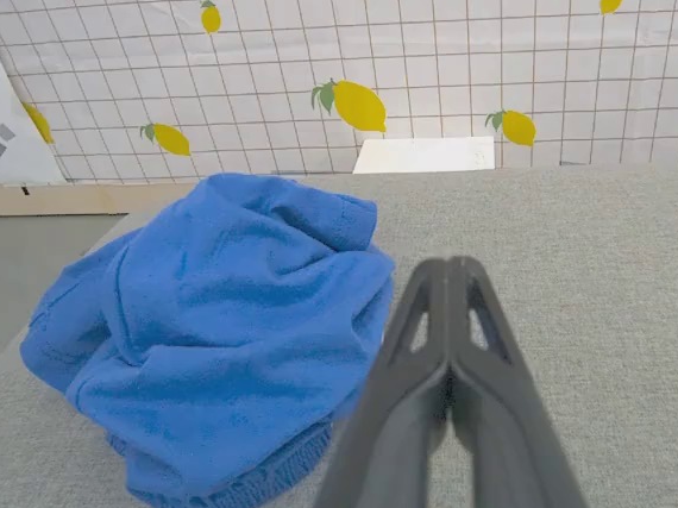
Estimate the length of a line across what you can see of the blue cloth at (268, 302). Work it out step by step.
Physical size ~ 16.1 cm
Edges: (108, 435), (376, 214)
Apparent size = sqrt((376 - 108)**2 + (435 - 214)**2) = 347 px
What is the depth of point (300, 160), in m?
1.011
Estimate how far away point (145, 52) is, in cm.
92.6
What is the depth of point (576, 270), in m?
0.346
